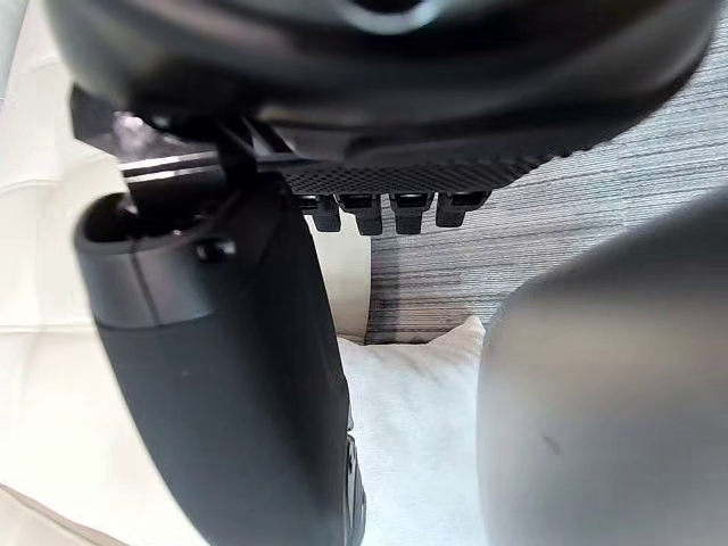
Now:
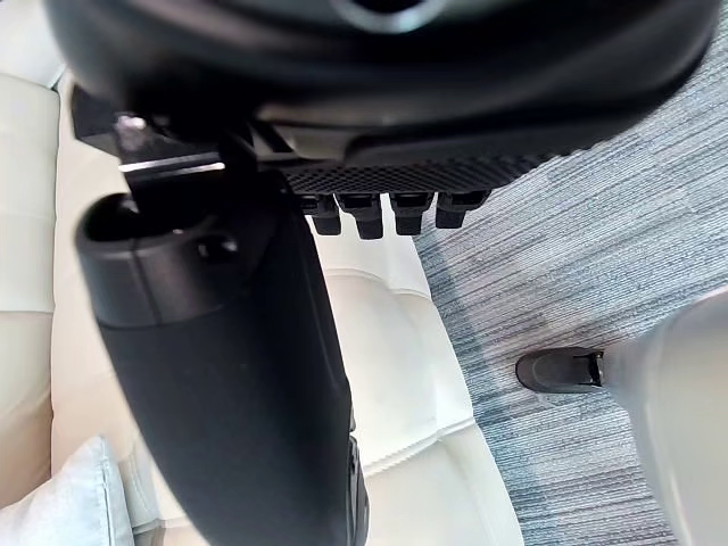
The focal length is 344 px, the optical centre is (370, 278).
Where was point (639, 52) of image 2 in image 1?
on the gripper
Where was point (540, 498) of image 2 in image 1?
hidden
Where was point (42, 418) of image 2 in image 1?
out of view
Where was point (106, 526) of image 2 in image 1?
out of view
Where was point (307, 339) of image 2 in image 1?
on the gripper
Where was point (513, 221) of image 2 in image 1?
hidden
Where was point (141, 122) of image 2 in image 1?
on the gripper
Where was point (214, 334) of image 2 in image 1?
on the gripper
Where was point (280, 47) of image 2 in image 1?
on the gripper
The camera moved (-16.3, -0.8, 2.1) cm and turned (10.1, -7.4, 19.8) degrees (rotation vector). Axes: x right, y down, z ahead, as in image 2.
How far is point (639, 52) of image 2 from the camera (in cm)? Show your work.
In image 1: it moves with the camera, so can't triangulate
Depth ≈ 4.3 cm
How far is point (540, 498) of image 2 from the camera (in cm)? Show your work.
In image 1: hidden, so can't triangulate
Depth ≈ 58.9 cm
